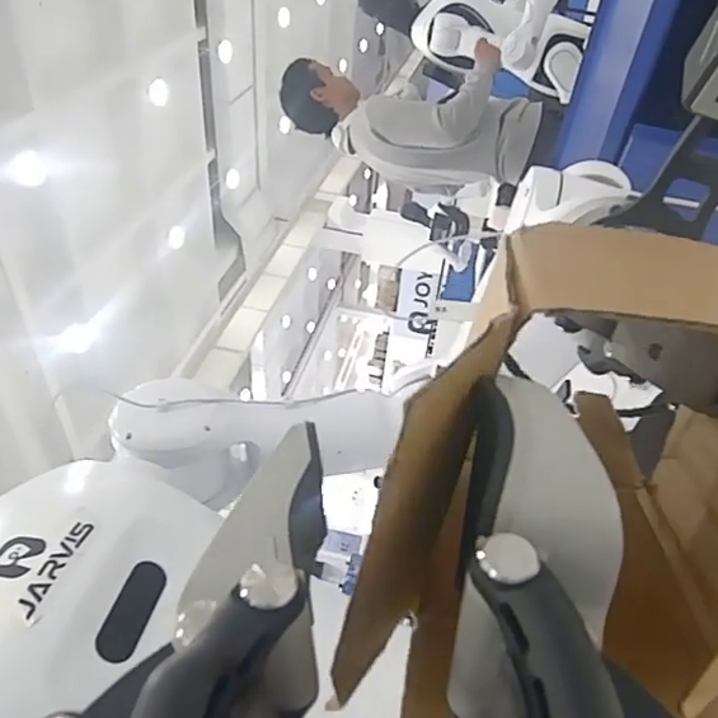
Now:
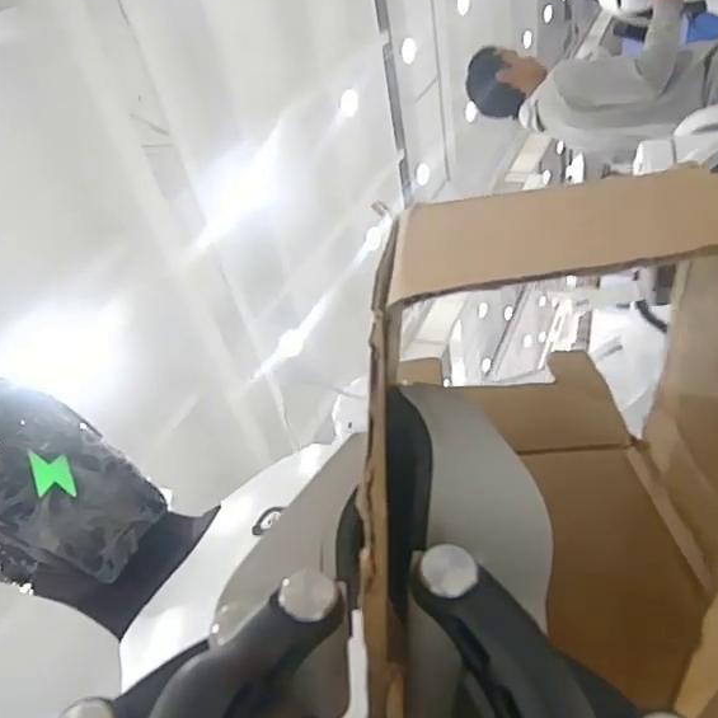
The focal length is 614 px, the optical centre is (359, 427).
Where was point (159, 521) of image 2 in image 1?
out of view
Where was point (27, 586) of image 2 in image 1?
out of view
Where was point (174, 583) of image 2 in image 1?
out of view
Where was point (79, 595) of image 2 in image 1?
out of view
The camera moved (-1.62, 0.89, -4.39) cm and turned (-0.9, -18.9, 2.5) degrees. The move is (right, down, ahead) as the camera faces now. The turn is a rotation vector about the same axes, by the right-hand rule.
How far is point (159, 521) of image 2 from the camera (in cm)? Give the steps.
Match in image 1: out of view, so can't triangulate
Depth by eye ~ 56.6 cm
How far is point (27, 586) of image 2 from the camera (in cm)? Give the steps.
Match in image 1: out of view, so can't triangulate
Depth by eye ~ 54.0 cm
